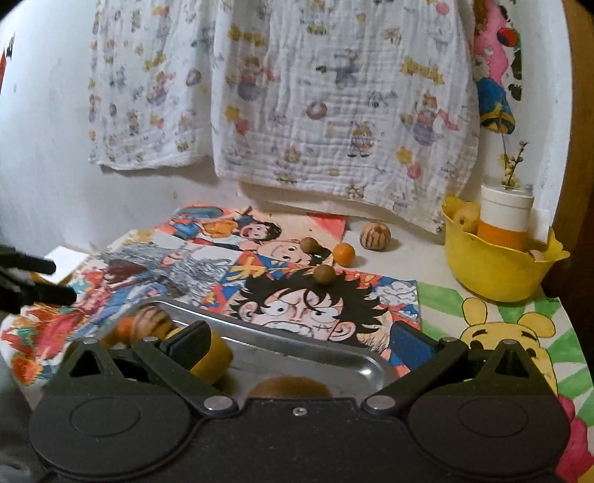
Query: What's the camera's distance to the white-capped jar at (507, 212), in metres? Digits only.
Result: 0.281
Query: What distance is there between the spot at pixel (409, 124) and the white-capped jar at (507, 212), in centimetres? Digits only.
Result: 20.4
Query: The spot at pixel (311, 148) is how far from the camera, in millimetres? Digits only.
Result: 453
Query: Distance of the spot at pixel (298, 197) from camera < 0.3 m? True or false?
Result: false
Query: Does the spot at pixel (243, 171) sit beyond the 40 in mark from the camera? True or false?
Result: false
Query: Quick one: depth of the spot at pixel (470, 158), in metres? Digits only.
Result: 0.372
